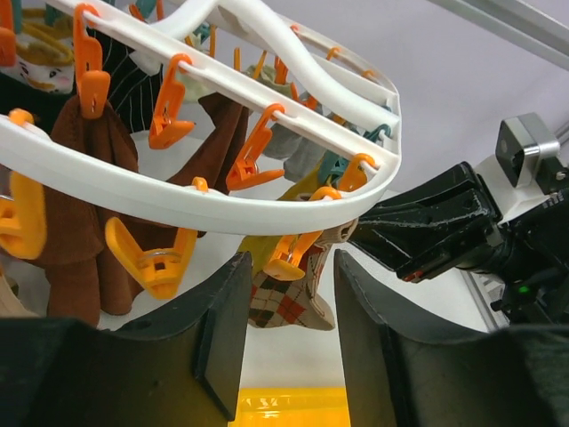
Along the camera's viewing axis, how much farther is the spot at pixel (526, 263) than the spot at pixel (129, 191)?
20.1 cm.
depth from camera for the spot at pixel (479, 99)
75.6 cm.
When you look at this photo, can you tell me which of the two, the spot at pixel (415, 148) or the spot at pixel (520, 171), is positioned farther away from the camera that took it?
The spot at pixel (415, 148).
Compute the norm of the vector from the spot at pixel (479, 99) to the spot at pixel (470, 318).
48.0 cm.
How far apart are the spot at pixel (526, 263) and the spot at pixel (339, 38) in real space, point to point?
49.0 cm.
